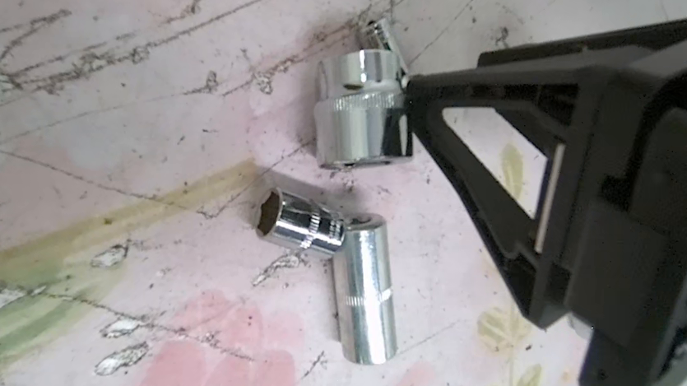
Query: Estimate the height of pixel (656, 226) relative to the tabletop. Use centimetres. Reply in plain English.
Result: It's 11.1 cm up.
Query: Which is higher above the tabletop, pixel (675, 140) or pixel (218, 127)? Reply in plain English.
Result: Pixel (675, 140) is higher.
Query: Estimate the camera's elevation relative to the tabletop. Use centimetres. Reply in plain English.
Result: The camera is at 16.8 cm.
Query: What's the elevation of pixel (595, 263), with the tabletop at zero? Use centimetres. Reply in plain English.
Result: It's 9.9 cm up.
